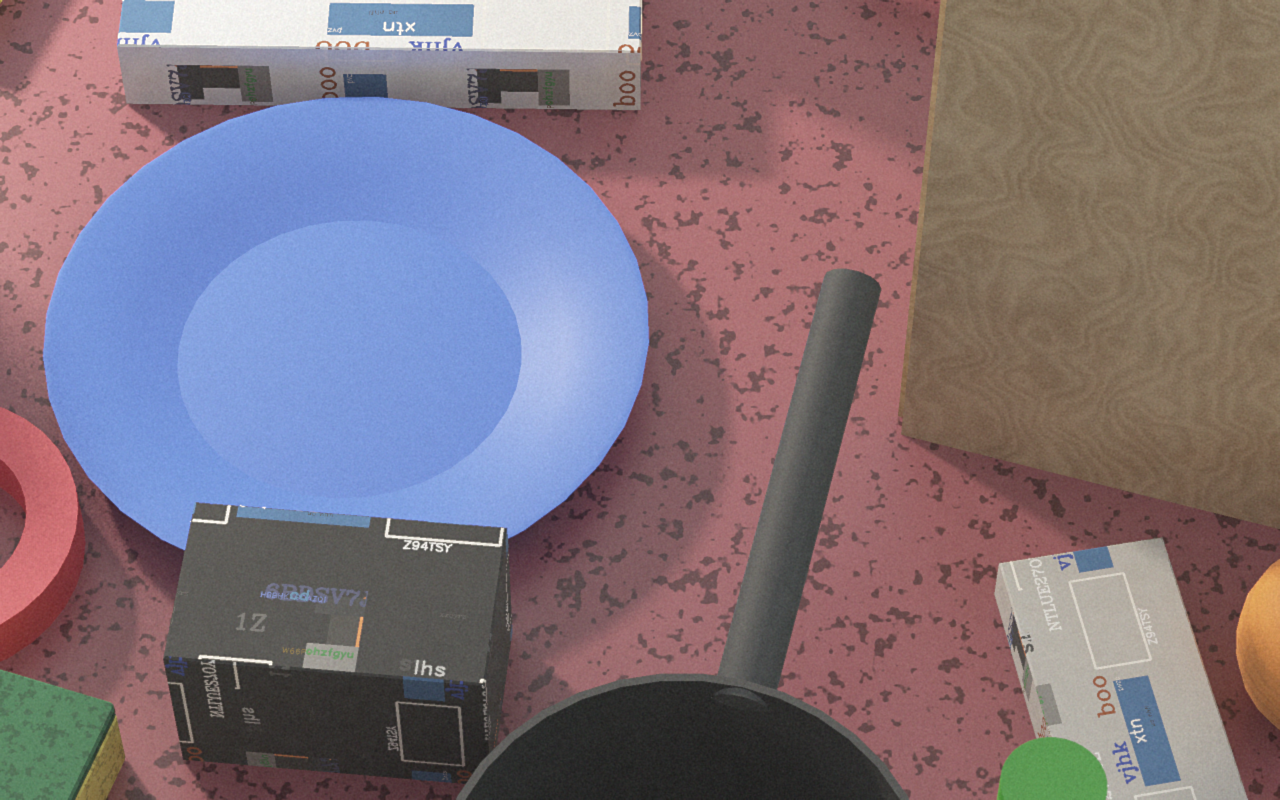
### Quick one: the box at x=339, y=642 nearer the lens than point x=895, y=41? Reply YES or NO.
YES.

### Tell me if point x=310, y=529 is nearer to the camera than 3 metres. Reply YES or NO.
YES.

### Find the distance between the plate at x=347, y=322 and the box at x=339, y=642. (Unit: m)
Looks like 0.2 metres.

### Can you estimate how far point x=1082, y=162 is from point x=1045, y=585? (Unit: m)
0.2 metres or so.

